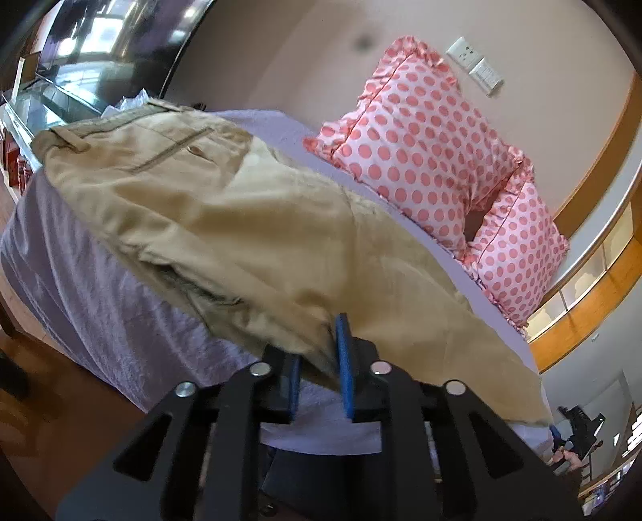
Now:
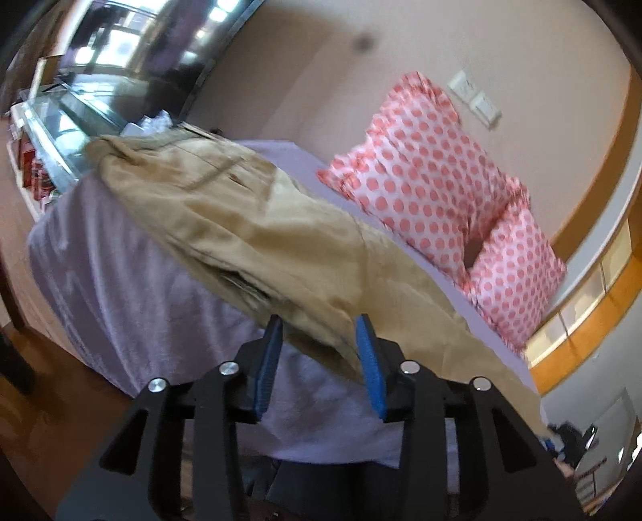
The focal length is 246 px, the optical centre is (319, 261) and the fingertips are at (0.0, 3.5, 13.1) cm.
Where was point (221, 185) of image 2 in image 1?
[177, 160]
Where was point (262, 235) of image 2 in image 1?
[215, 216]
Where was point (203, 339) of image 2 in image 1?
[161, 343]
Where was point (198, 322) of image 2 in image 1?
[153, 325]
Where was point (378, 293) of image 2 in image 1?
[369, 276]
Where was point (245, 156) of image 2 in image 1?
[215, 127]
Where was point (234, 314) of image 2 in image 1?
[185, 318]
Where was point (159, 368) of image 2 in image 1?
[130, 371]
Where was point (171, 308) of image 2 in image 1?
[122, 311]
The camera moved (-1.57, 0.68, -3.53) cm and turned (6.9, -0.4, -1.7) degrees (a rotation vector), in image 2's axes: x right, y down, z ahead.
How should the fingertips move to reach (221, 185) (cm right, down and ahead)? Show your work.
Same point in image 1: (177, 160)
Lens distortion: too large to triangulate
Depth ≈ 18.5 cm
Right of the camera ≈ -8.1 cm
Down from the camera ≈ -6.3 cm
Offset = (right, down, depth) − fingertips = (-8.1, -6.3, 18.5) − (0.0, 3.5, 13.1) = (-8.1, -9.8, 5.4) cm
Is that point where the fingertips would close? no
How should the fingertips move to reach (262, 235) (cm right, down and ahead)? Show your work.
Same point in image 1: (215, 216)
Lens distortion: too large to triangulate
Depth ≈ 15.9 cm
Right of the camera ≈ -3.8 cm
Down from the camera ≈ -1.8 cm
Offset = (right, down, depth) − fingertips = (-3.8, -1.8, 15.9) − (0.0, 3.5, 13.1) = (-3.8, -5.3, 2.8) cm
Is that point where the fingertips would close? no
